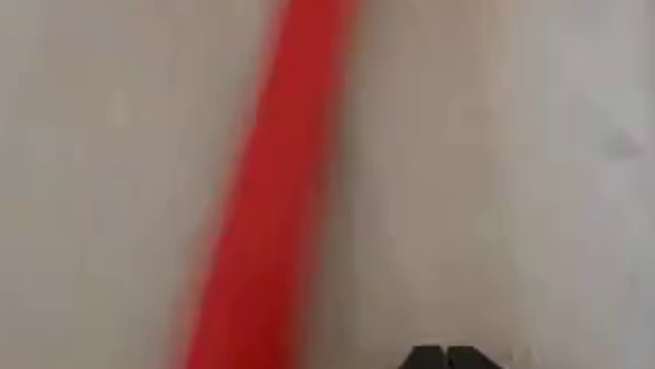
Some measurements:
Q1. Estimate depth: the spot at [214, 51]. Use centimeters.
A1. 12.3 centimeters

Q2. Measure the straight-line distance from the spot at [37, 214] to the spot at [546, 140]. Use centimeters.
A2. 8.1 centimeters

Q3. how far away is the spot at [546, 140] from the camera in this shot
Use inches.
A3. 4.5 inches

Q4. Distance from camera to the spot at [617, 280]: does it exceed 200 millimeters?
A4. No

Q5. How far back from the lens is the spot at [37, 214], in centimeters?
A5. 12.0 centimeters

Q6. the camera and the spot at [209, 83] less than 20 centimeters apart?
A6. Yes

